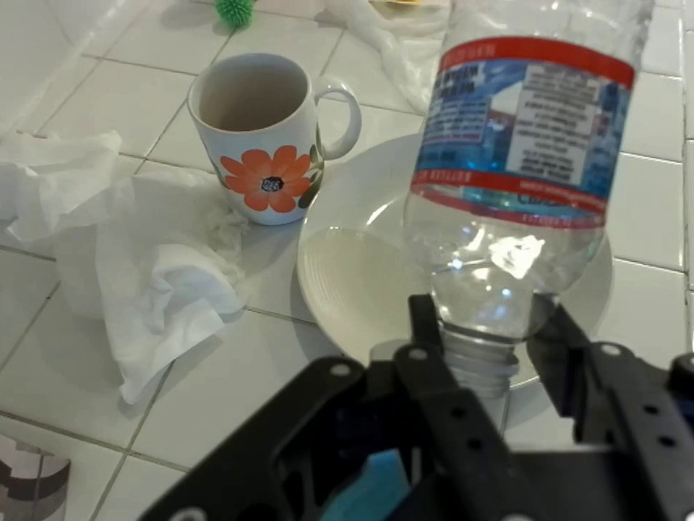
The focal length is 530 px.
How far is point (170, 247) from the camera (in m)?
0.363
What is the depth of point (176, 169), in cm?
44.5
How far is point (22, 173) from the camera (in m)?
0.394
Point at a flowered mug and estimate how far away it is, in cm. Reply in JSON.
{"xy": [251, 145], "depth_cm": 33.6}
